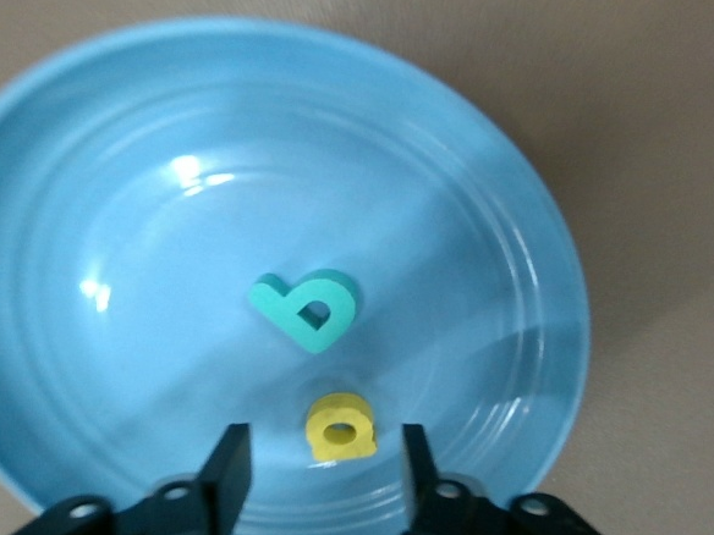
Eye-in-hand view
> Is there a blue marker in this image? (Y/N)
N
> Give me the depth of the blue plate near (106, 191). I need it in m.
0.141
